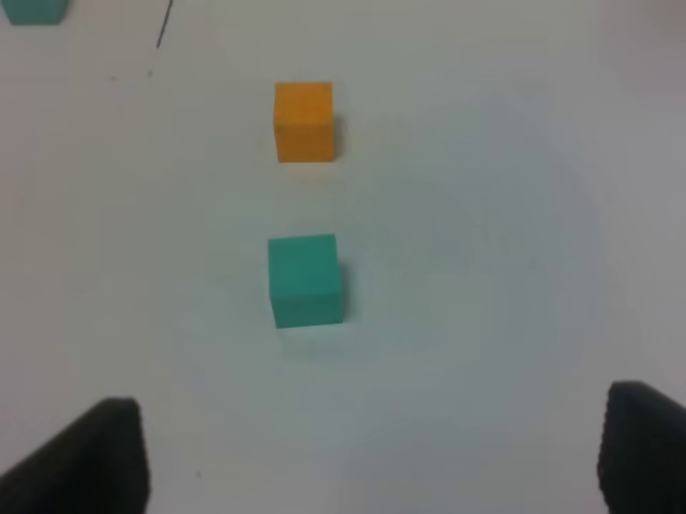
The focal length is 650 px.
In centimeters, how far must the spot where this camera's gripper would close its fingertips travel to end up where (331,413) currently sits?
25.4

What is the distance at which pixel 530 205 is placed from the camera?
17.99 inches

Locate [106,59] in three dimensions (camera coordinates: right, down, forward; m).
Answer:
(-0.195, -0.162, 0.539)

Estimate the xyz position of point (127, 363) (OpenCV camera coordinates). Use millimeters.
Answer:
(-127, 62, 382)

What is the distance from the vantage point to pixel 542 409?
0.370 metres

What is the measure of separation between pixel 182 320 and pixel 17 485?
317 mm

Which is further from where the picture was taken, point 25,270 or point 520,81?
point 520,81

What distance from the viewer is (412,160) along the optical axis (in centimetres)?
48.0

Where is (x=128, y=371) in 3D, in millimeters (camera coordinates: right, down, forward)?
(-126, 65, 380)

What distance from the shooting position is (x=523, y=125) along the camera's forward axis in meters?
0.503

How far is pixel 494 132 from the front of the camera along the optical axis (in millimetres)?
498

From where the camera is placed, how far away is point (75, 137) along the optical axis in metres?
0.487

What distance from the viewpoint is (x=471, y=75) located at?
53.6cm

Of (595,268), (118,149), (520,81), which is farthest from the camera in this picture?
(520,81)

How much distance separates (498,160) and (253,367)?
0.778 ft

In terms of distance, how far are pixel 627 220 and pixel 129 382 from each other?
0.339 meters

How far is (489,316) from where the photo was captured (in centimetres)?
40.5

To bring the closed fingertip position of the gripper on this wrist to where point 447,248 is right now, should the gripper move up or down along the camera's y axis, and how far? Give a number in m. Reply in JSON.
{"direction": "up", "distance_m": 0.036}

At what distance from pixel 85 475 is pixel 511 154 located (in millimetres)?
434

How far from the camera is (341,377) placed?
379 millimetres

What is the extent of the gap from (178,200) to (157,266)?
0.055 m

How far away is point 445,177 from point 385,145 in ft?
0.173

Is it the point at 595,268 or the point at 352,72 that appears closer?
the point at 595,268

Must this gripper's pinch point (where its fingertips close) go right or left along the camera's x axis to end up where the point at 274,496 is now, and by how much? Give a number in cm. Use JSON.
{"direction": "left", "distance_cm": 3.9}

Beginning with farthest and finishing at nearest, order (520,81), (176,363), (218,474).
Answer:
(520,81) > (176,363) > (218,474)

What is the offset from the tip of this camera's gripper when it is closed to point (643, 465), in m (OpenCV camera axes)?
(0.045, 0.003, -0.016)

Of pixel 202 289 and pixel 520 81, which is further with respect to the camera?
pixel 520 81
